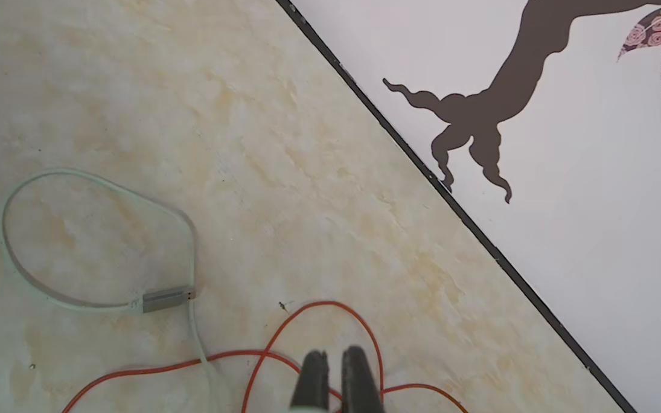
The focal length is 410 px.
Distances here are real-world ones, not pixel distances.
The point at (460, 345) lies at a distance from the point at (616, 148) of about 294 mm.
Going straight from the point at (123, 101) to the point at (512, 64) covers 472 mm.
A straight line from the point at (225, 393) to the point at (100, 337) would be 115 mm long.
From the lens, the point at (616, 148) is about 487 mm away.
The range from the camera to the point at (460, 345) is 524 mm.
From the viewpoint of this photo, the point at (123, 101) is 437 mm away.
